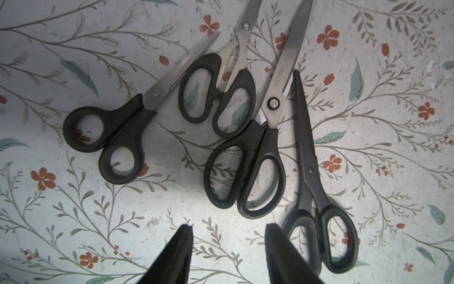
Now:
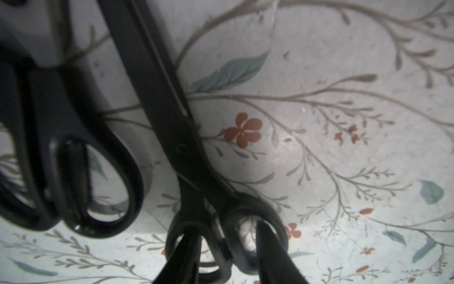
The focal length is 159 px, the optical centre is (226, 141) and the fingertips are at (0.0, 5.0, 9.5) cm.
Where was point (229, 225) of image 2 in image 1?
[324, 221]
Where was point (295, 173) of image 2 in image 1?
[356, 191]
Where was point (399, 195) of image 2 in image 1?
[418, 215]
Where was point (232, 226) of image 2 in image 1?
[326, 222]
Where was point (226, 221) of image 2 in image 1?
[323, 218]
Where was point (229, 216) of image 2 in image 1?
[324, 212]
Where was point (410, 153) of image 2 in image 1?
[416, 185]
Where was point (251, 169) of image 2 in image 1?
[334, 185]
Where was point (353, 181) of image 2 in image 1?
[389, 200]
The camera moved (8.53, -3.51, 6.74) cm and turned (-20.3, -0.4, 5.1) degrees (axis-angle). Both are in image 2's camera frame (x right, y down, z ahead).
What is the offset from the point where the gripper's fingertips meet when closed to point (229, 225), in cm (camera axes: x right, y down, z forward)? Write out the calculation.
Match in image 1: (324, 221)
Lens distortion: small
Corrected for the turn = (324, 221) rotated by (20.3, 0.4, -5.1) degrees = (320, 151)
Disparity in x = 320 - 229 = 91 px
Pixels from centre = 320 - 226 = 94 px
Depth = (focal length * move right - pixels from centre * move ahead) / disparity = (159 * 8.53 - 94 * 6.74) / 91 = (1356.27 - 633.56) / 91 = 722.71 / 91 = 7.9 cm
Right of the camera: about 0.1 cm
Down from the camera: about 4.0 cm
Offset = (right, down, depth) - fingertips = (0.1, 4.0, 7.9) - (0.0, 5.0, 9.5) = (0.1, -1.0, -1.6) cm
Between the fingers? maybe
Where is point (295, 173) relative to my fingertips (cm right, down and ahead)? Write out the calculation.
Match in image 1: (356, 191)
Lens distortion: small
Corrected for the turn = (356, 191) rotated by (20.3, 0.4, -5.1) degrees = (355, 122)
Disparity in x = 355 - 295 = 60 px
Pixels from centre = 355 - 226 = 129 px
Depth = (focal length * move right - pixels from centre * move ahead) / disparity = (159 * 8.53 - 129 * 6.74) / 60 = (1356.27 - 869.46) / 60 = 486.81 / 60 = 8.1 cm
Right of the camera = (x - centre x) * depth / focal length = (295 - 226) * 8.1 / 159 = 3.5 cm
Down from the camera = (y - centre y) * depth / focal length = (173 - 141) * 8.1 / 159 = 1.6 cm
Offset = (right, down, depth) - fingertips = (3.5, 1.6, 8.1) - (0.0, 5.0, 9.5) = (3.5, -3.4, -1.4) cm
Between the fingers? no
